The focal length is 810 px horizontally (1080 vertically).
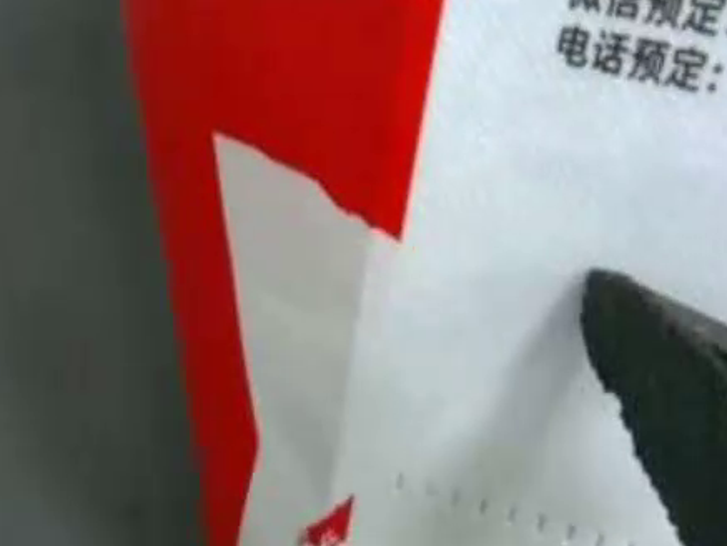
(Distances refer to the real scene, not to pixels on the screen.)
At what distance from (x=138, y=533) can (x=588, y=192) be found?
0.18m

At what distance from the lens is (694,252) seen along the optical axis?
13.1 cm

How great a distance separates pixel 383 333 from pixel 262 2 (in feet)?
0.15

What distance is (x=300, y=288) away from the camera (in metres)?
0.15

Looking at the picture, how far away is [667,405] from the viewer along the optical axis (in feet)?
0.37

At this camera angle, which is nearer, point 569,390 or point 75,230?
point 569,390

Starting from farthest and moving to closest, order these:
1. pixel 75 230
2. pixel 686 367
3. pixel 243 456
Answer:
pixel 75 230 → pixel 243 456 → pixel 686 367

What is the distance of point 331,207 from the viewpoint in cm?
13.6

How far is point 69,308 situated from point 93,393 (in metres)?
0.03

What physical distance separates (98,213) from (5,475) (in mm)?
105

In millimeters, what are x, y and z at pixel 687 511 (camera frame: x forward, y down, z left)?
(110, 22, -39)

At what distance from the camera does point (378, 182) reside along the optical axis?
0.422ft

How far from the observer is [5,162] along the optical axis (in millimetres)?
335

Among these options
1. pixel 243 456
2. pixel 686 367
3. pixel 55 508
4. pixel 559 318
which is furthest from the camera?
pixel 55 508

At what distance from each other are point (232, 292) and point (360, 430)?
0.03 metres

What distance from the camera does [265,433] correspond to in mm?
164

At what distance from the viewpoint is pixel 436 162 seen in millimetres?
127

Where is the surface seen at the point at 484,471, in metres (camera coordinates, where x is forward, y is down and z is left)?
(0.149, 0.026, -0.021)

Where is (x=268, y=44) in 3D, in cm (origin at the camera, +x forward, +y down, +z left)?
(13.5, -2.8, 1.6)

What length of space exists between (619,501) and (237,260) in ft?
0.24

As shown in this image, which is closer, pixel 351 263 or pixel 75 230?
pixel 351 263

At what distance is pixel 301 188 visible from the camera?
0.455 ft
